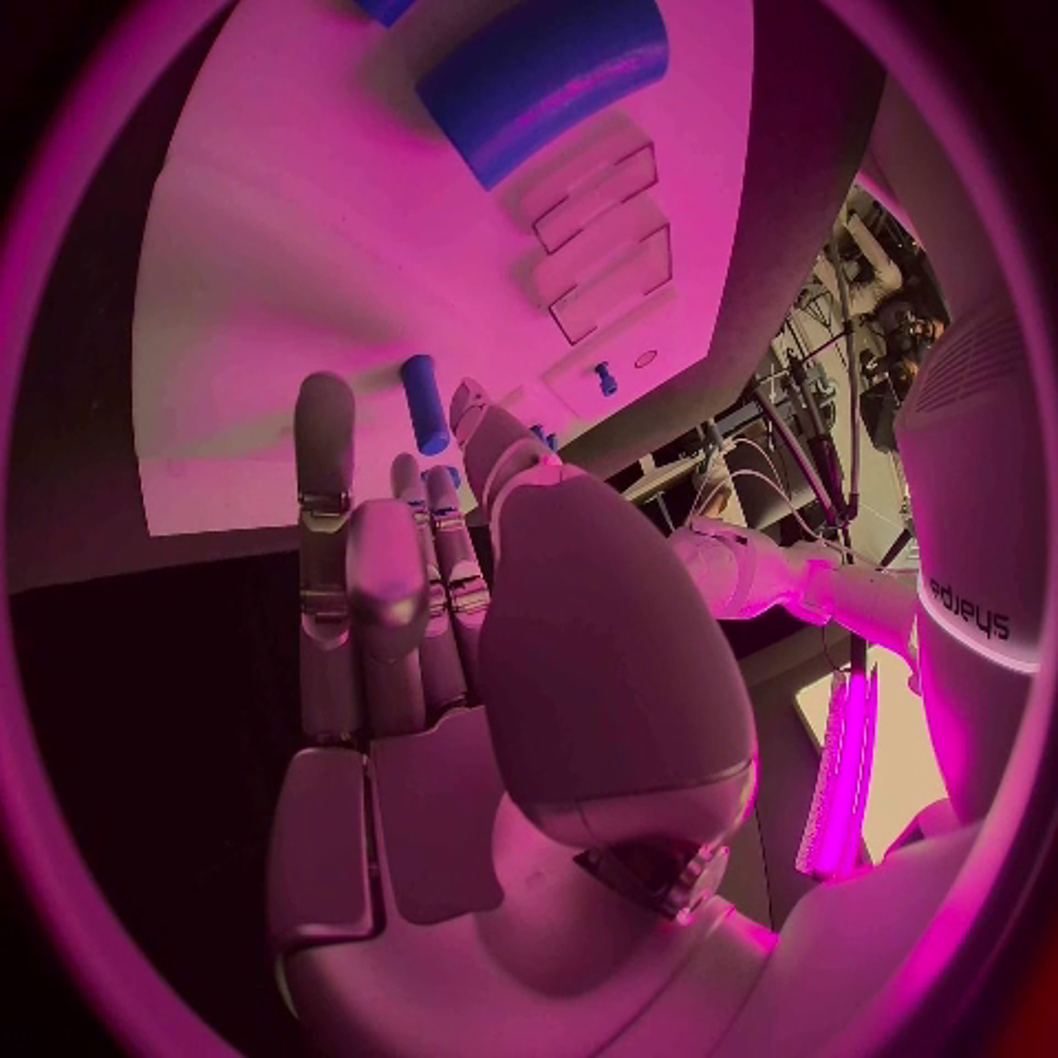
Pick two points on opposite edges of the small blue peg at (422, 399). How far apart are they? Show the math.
True size ≈ 4.6 cm
Endpoints: (413, 355), (435, 454)
Size in pixels = √((435 − 413)² + (454 − 355)²) = 101 px
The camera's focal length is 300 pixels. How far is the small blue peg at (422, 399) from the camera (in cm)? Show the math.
Depth = focal length × true size ÷ size in pixels = 300 × 4.6 ÷ 101 = 13.7 cm
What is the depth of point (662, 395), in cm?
36.1
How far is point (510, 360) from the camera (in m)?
0.180
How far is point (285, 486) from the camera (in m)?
0.175
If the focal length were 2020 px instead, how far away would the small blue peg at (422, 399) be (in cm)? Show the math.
Depth = focal length × true size ÷ size in pixels = 2020 × 4.6 ÷ 101 = 92.0 cm
